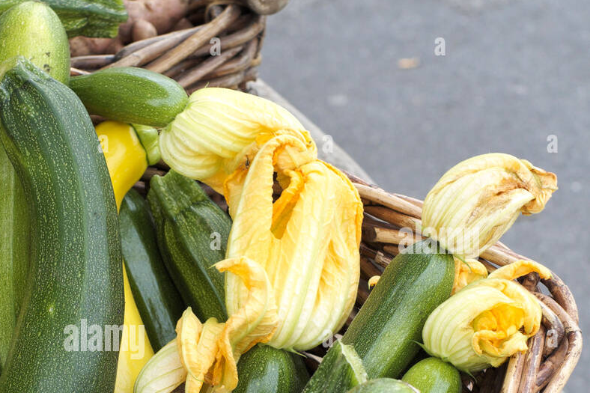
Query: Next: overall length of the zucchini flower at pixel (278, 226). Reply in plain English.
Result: Roughly 126 mm at its longest.
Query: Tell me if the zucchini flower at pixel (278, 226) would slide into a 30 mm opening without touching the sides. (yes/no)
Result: no
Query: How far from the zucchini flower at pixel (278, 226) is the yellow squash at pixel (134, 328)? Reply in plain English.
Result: Roughly 85 mm.
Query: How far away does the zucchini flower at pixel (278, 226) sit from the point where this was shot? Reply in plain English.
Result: Depth: 680 mm.
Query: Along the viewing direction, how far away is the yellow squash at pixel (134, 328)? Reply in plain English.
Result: I'd say 701 mm.
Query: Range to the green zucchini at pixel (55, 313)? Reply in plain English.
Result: Somewhere near 633 mm.
